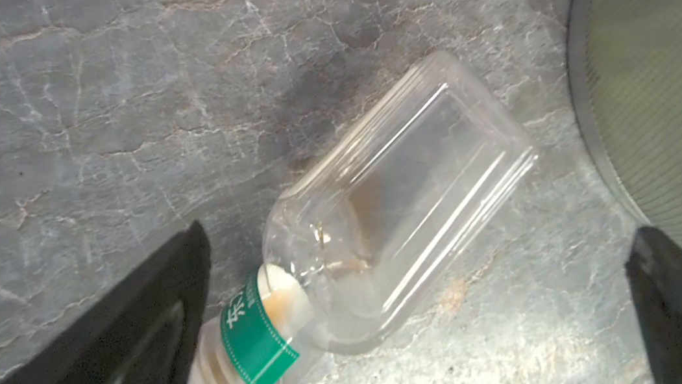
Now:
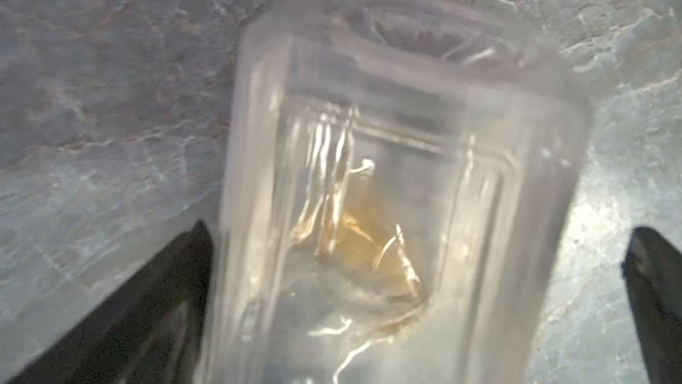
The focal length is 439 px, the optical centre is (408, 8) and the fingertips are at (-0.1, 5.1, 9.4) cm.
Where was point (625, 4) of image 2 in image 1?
[512, 72]
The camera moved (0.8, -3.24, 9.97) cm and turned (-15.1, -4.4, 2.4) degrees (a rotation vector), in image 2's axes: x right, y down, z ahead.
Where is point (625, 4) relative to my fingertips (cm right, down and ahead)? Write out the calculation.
Match in image 1: (512, 72)
Lens distortion: small
Corrected for the turn = (512, 72) rotated by (15.1, 4.4, -2.4) degrees = (548, -50)
Disparity in x = 548 − 625 = -77 px
Pixels from centre = 548 − 408 = 140 px
Depth = (focal length × move right − pixels from centre × move ahead) / disparity = (439 × 0.8 − 140 × 9.97) / (-77) = (351.2 − 1395.8) / (-77) = -1044.6 / (-77) = 13.6 cm
Right of the camera = (x − centre x) × depth / focal length = (625 − 408) × 13.6 / 439 = 6.7 cm
Down from the camera = (y − centre y) × depth / focal length = (4 − 8) × 13.6 / 439 = -0.1 cm
From the fingertips = (right, down, depth) − fingertips = (6.7, -0.1, 13.6) − (-0.1, 5.1, 9.4) = (6.8, -5.2, 4.2) cm
Would the fingertips close on that exact spot? no
